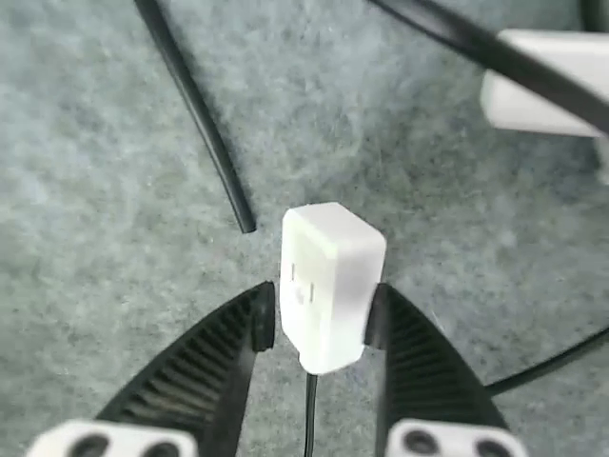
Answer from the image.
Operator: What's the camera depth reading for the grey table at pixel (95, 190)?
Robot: 14.3 cm
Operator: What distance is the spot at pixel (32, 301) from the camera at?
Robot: 16.1 cm
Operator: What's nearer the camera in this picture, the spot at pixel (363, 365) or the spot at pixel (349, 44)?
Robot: the spot at pixel (349, 44)
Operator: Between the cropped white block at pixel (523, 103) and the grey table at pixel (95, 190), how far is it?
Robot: 13.1 cm
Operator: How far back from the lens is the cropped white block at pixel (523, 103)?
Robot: 10.5 cm
